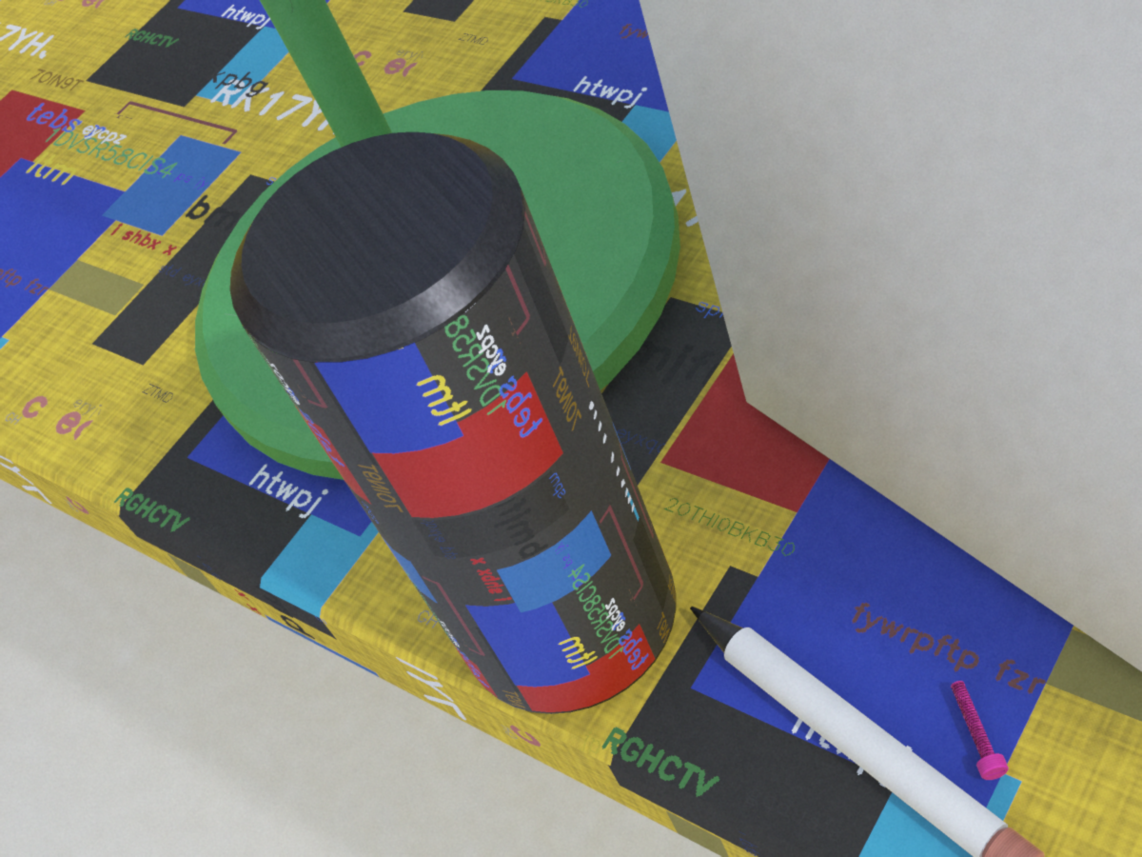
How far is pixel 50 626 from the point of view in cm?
139.7

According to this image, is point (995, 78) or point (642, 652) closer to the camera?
point (995, 78)

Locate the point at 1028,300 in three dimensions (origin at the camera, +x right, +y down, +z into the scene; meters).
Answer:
(0.076, -0.021, 0.233)

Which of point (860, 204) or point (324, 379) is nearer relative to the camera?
point (324, 379)

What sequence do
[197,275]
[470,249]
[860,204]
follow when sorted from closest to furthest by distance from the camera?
[470,249]
[860,204]
[197,275]

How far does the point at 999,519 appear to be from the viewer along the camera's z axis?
29.4 centimetres

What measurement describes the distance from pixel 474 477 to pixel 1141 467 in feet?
0.378

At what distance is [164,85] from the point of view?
0.531 meters

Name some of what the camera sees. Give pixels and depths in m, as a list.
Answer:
- pen (867,744): 0.289 m

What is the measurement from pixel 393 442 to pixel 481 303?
0.103ft

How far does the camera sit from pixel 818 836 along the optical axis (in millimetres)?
289

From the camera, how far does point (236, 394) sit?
1.279ft

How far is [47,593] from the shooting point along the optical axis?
4.677 feet

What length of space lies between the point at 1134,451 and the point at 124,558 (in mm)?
1317

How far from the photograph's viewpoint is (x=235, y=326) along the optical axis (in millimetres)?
408

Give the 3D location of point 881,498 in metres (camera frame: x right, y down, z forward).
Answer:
(0.074, 0.017, 0.335)

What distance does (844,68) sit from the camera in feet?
0.753

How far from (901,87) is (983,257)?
1.31 inches
